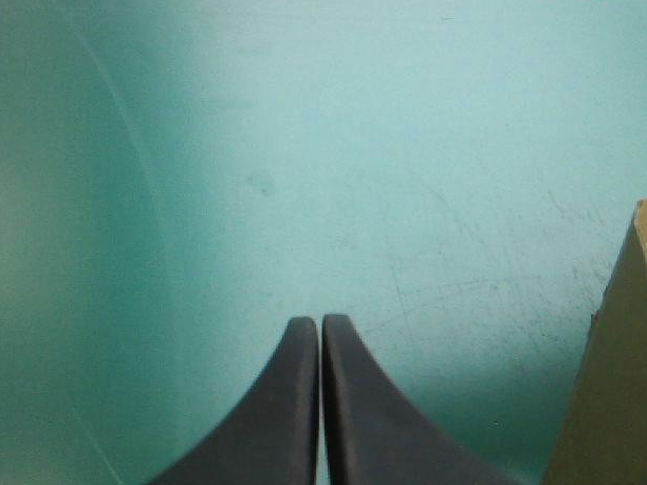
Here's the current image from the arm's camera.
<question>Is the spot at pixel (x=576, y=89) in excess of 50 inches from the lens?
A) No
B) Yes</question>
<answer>A) No</answer>
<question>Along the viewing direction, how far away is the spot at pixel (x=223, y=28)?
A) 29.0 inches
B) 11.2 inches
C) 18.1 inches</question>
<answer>C) 18.1 inches</answer>
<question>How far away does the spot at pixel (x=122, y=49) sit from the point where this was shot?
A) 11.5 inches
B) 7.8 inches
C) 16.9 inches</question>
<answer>C) 16.9 inches</answer>
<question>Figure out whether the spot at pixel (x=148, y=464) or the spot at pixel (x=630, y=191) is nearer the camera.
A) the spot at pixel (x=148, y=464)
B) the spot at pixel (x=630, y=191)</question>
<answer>A) the spot at pixel (x=148, y=464)</answer>
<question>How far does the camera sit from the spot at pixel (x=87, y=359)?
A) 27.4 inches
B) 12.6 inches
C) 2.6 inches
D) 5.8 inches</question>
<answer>B) 12.6 inches</answer>
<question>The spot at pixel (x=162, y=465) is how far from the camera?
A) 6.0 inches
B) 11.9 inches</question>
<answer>B) 11.9 inches</answer>
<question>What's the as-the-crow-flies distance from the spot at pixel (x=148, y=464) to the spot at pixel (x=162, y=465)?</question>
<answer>0.3 inches</answer>
